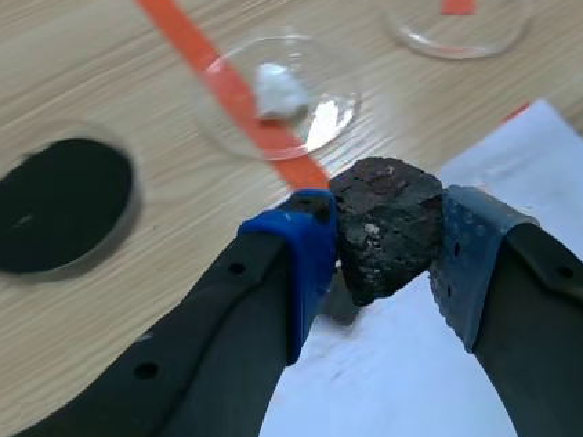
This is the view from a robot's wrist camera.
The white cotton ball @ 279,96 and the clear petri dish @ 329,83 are 3.5 cm apart.
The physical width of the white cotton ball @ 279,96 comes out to 2.8 cm.
